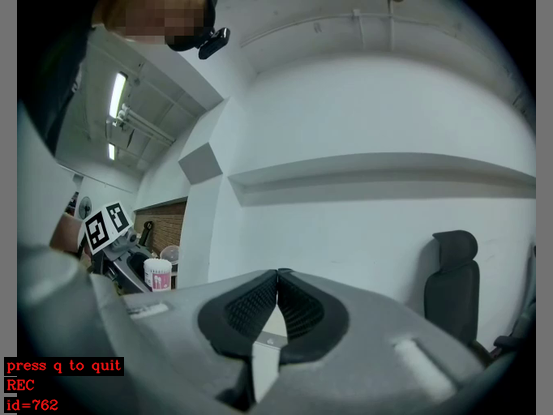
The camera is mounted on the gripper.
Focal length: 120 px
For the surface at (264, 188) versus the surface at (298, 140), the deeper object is the surface at (264, 188).
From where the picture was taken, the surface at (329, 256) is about 522 millimeters away.
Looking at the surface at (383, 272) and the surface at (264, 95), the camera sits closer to the surface at (383, 272).
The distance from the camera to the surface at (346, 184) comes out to 569 millimeters.
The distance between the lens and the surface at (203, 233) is 638 millimeters.
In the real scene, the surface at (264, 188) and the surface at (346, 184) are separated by 475 millimeters, point to point.
